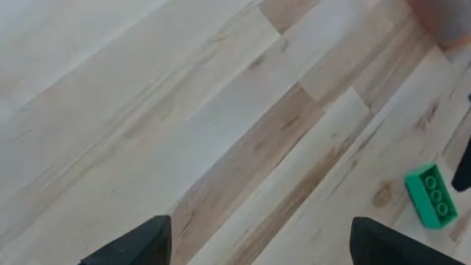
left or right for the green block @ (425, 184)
right
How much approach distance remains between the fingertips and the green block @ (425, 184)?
11.0 inches
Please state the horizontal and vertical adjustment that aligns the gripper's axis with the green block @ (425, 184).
right 7.6 inches; down 3.8 inches
